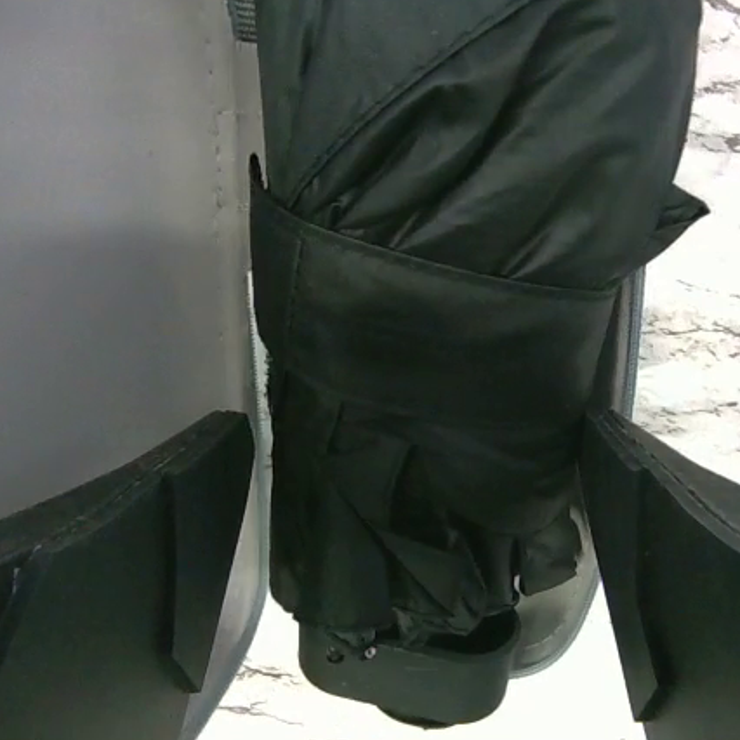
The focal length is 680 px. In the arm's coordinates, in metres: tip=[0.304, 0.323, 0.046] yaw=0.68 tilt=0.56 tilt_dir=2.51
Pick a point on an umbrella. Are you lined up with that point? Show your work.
Umbrella: at (478, 79)
Going straight down, the gripper lands at: (414, 429)
Gap right in the picture ≈ 0.016 m
Gap up in the picture ≈ 0.071 m
Picture right, in the arm's axes = (cos(yaw), sin(yaw)) = (cos(0.68), sin(0.68)) = (0.778, 0.629)
Picture up, in the arm's axes = (-sin(yaw), cos(yaw)) = (-0.629, 0.778)
Move = gap right × picture right + gap up × picture up = 0.016 × (0.778, 0.629) + 0.071 × (-0.629, 0.778) = (-0.032, 0.065) m
Goal = tip + move = (0.304, 0.323) + (-0.032, 0.065) = (0.272, 0.388) m
Distance to move = √((-0.032)² + 0.065²) = 0.072 m
Lined up (within 0.02 m)? 0.072 ≥ 0.02, so no
